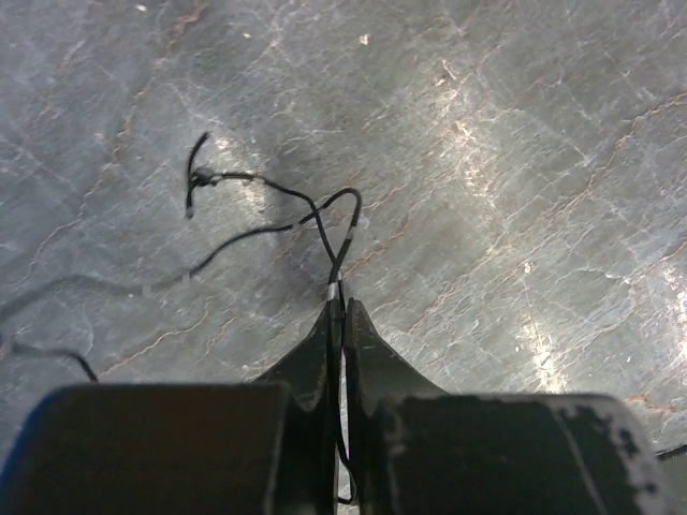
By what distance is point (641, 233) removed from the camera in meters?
0.151

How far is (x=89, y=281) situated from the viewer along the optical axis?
0.481ft

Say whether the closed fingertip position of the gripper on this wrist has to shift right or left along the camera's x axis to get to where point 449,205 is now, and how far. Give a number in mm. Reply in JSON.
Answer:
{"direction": "right", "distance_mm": 36}

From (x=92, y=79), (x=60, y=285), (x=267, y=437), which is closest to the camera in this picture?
(x=267, y=437)

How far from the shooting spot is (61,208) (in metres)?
0.136

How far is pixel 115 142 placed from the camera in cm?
12.9

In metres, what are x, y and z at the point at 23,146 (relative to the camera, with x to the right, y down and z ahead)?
(-0.101, -0.034, 0.128)

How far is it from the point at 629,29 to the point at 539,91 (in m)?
0.030

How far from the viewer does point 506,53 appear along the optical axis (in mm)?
125

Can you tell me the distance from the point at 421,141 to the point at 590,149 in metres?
0.057

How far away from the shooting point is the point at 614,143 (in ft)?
0.451

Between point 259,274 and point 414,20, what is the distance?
94mm

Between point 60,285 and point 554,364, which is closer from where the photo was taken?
point 60,285

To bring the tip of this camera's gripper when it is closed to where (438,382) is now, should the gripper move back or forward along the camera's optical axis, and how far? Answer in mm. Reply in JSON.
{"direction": "forward", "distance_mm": 23}

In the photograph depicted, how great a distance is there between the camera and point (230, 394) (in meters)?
0.034

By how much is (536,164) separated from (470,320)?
61mm

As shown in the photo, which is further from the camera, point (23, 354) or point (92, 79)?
point (23, 354)

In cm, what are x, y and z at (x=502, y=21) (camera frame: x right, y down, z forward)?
(4.5, -6.9, 12.2)

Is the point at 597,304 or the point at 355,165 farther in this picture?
the point at 597,304

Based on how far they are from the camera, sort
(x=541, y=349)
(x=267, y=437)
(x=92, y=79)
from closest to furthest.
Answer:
(x=267, y=437), (x=92, y=79), (x=541, y=349)

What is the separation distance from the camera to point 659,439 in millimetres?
192

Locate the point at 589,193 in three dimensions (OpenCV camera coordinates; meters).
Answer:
(0.083, -0.022, 0.144)

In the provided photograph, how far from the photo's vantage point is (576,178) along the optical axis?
0.465 feet

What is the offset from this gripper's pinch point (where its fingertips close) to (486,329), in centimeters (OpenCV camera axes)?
(5.5, 0.8, 1.4)

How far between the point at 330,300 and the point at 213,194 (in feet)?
0.169

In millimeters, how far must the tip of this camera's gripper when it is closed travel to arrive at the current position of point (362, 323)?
29

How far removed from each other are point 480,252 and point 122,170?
0.123 meters
